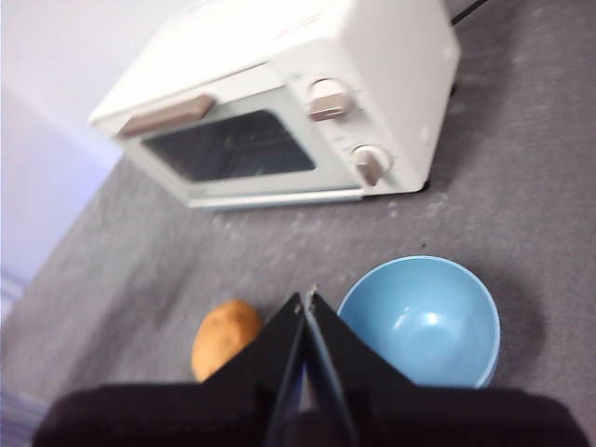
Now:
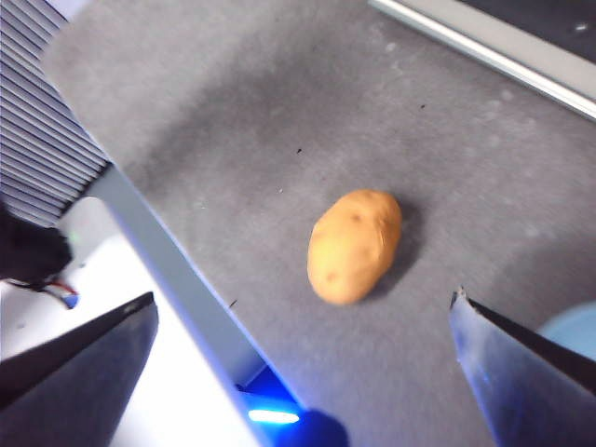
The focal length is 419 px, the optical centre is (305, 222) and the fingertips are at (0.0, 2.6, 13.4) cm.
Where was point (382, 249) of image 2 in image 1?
[240, 332]
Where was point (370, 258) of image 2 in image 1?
[232, 342]
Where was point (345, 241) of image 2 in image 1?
[210, 339]
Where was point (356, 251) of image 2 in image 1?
[220, 341]
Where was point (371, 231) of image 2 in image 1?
[227, 323]
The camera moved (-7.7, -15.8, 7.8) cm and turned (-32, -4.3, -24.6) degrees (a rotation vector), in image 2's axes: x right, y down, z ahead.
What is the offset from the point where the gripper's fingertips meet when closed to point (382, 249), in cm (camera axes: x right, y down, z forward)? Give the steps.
Same point in image 1: (240, 332)
Lens distortion: small
Corrected for the turn = (240, 332) rotated by (32, 4.3, 24.6) degrees = (281, 67)
Parallax in y = 67 - 249 = -182 px
Pixels from centre = 67 - 222 = -155 px
Depth = (focal length × move down - pixels from centre × move ahead) / parallax = (419 × (-15.8) - (-155) × 7.8) / (-182) = (-6620.2 - (-1209)) / (-182) = -5411.2 / (-182) = 29.7 cm
Right of the camera = (x - centre x) × depth / focal length = (382 - 305) × 29.7 / 419 = 5.5 cm
Down from the camera = (y - centre y) × depth / focal length = (249 - 222) × 29.7 / 419 = 1.9 cm
From the fingertips = (right, down, depth) - fingertips = (5.5, 1.9, 29.7) - (0.0, 2.6, 13.4) = (5.5, -0.7, 16.3) cm
Between the fingers? no
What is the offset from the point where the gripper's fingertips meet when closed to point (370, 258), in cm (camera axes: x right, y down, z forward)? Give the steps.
Same point in image 1: (232, 342)
Lens distortion: small
Corrected for the turn = (232, 342) rotated by (32, 4.3, 24.6) degrees = (270, 73)
Parallax in y = 73 - 258 = -185 px
Pixels from centre = 73 - 222 = -149 px
Depth = (focal length × move down - pixels from centre × move ahead) / parallax = (419 × (-15.8) - (-149) × 7.8) / (-185) = (-6620.2 - (-1162.2)) / (-185) = -5458 / (-185) = 29.5 cm
Right of the camera = (x - centre x) × depth / focal length = (370 - 305) × 29.5 / 419 = 4.6 cm
Down from the camera = (y - centre y) × depth / focal length = (258 - 222) × 29.5 / 419 = 2.5 cm
From the fingertips = (right, down, depth) - fingertips = (4.6, 2.5, 29.5) - (0.0, 2.6, 13.4) = (4.6, -0.1, 16.1) cm
Between the fingers? no
